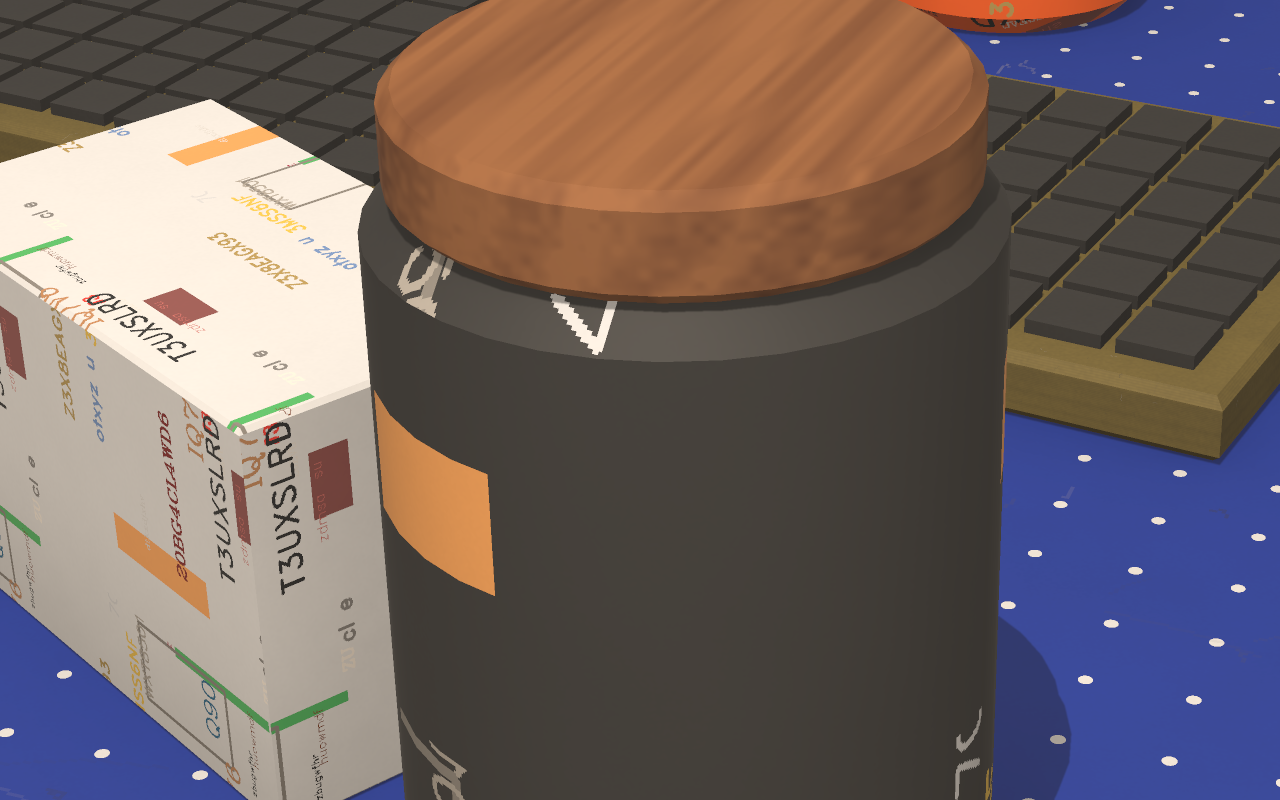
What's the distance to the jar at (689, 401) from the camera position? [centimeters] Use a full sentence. From the lens, the jar at (689, 401) is about 35.3 cm away.
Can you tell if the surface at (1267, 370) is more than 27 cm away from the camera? Yep.
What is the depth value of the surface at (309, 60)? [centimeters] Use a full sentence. The depth at the surface at (309, 60) is 70.4 cm.
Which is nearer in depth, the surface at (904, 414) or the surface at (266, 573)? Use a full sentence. Of the surface at (904, 414) and the surface at (266, 573), the one in front from the camera's view is the surface at (904, 414).
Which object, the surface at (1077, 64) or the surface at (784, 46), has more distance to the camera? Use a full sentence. Of the surface at (1077, 64) and the surface at (784, 46), the one sitting further away is the surface at (1077, 64).
